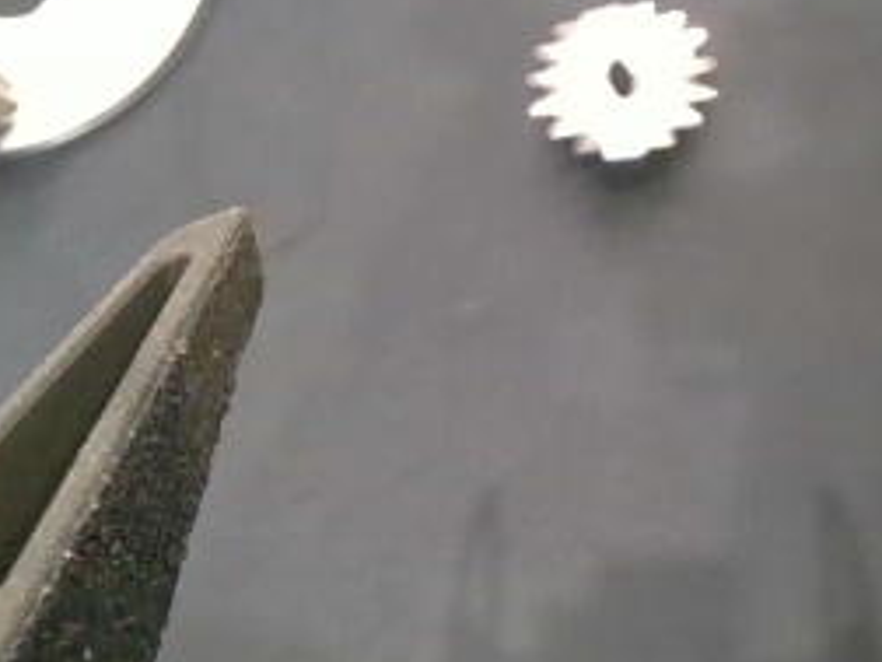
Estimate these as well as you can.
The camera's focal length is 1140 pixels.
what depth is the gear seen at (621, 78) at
Looking through the camera, the gear seen at (621, 78) is about 361 millimetres away.
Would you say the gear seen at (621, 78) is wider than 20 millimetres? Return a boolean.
true
